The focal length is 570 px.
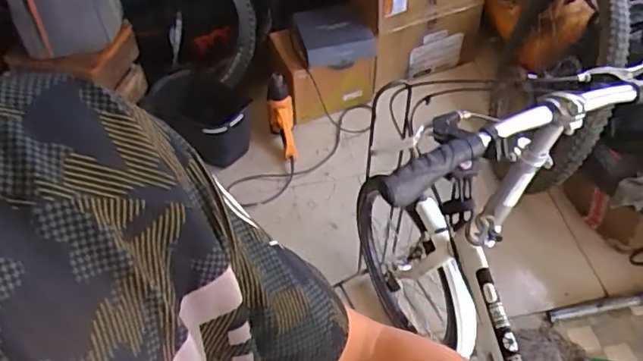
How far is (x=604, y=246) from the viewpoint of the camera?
167.0 centimetres

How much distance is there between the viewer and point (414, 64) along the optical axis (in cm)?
201.8

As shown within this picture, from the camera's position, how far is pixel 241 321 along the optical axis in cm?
30.1

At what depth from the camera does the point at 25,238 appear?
0.222m

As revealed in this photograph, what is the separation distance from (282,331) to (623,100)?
2.198ft

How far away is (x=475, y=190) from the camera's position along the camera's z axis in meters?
1.094

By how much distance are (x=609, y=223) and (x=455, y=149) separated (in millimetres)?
1165

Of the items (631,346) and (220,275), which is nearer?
(220,275)

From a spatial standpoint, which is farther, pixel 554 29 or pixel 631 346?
pixel 554 29

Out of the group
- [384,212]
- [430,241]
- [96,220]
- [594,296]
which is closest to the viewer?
[96,220]

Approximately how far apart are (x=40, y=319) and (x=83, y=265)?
2.8cm

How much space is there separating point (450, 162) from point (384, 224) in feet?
2.590

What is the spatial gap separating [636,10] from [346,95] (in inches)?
34.64

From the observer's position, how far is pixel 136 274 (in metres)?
0.250

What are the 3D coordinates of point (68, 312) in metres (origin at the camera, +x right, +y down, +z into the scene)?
(-0.099, 0.052, 0.224)

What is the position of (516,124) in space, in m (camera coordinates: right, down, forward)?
(0.257, -0.073, 0.753)

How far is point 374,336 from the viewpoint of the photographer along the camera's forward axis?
376 mm

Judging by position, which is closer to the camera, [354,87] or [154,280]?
[154,280]

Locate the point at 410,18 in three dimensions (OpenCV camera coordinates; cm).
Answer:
(29.4, -53.4, 188.8)

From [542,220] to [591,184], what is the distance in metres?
0.175

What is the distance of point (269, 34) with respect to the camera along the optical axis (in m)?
1.883

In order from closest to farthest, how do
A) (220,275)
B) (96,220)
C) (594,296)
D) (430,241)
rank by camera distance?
(96,220), (220,275), (430,241), (594,296)

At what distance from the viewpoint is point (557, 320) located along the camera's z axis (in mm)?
1530
